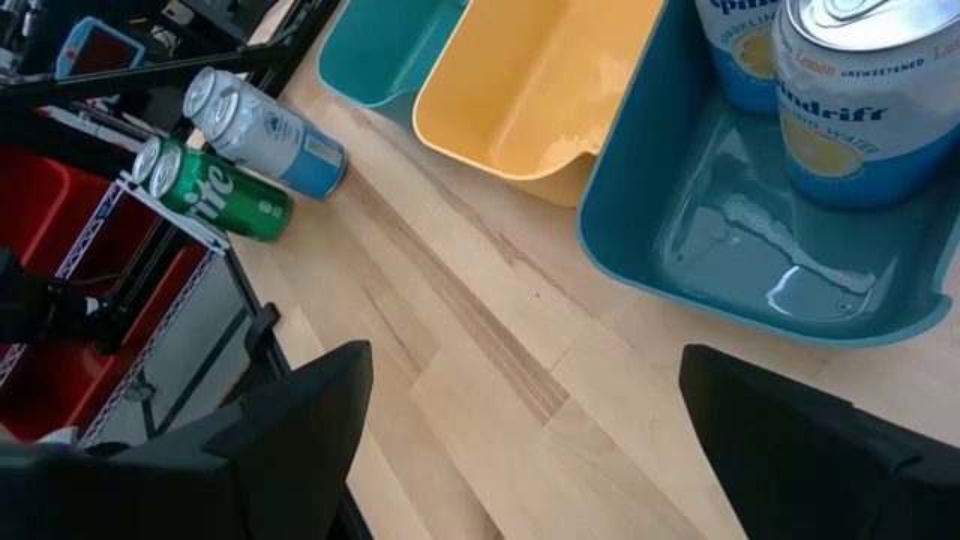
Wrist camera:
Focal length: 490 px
[INFO] real distance the yellow tray at (x=518, y=102) to the green can at (x=201, y=188): 31 centimetres
[INFO] the silver can at (x=255, y=132) - width: 6 centimetres
[INFO] Euclidean distance the blue tray at (x=701, y=230) to the silver can at (x=255, y=132): 37 centimetres
